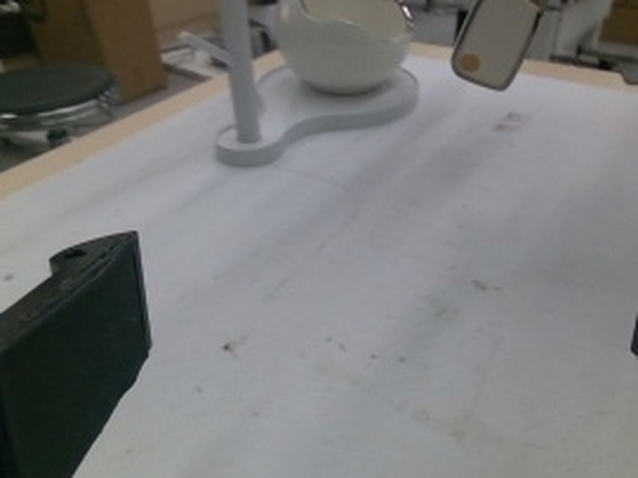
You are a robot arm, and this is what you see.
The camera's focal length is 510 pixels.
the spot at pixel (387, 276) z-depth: 30.5 centimetres
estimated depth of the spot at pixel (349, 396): 23.9 centimetres
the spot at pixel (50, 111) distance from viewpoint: 110.5 centimetres
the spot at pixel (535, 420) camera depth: 22.4 centimetres
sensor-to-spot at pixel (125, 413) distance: 23.7 centimetres
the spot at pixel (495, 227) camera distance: 34.2 centimetres
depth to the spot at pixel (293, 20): 46.0 centimetres
